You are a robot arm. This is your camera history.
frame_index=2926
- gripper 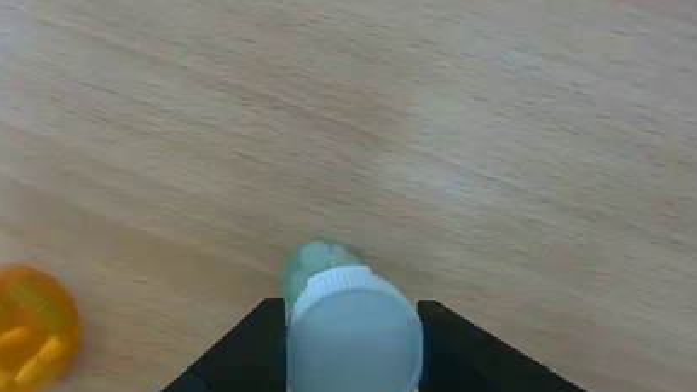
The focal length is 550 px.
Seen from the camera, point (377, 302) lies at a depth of 9 cm.
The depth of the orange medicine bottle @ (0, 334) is 13 cm.
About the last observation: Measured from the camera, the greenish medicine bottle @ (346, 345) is 9 cm away.
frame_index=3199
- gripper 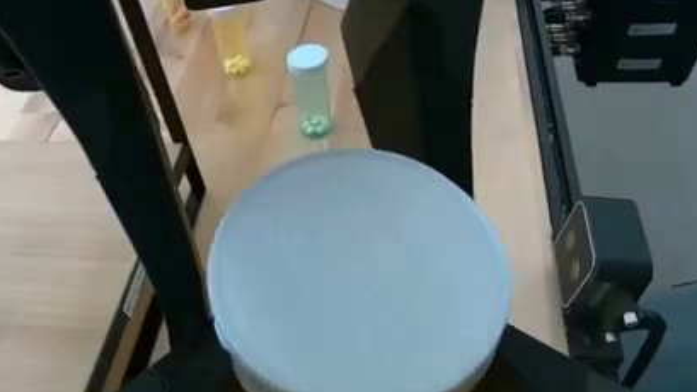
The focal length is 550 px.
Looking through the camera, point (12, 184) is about 32 cm away.
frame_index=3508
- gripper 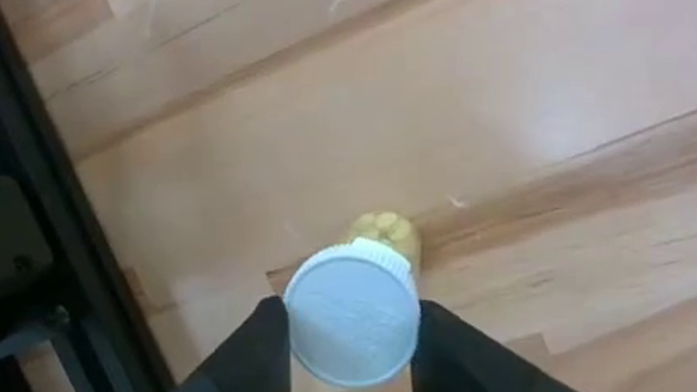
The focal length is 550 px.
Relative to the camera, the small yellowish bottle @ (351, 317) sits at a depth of 10 cm.
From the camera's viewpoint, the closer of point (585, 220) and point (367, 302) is point (367, 302).
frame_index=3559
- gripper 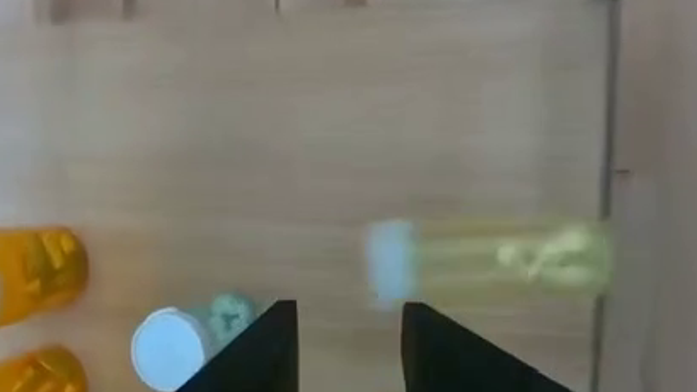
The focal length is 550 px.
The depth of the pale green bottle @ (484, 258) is 22 cm.
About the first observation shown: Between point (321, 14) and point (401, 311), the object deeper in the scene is point (321, 14).
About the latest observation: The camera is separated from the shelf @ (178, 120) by 24 cm.
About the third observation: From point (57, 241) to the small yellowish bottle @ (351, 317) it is 10 cm.
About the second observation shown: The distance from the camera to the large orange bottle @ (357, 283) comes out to 8 cm.
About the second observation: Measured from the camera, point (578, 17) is 65 cm away.
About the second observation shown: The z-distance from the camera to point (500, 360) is 8 cm.
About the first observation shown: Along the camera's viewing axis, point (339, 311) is 9 cm out.
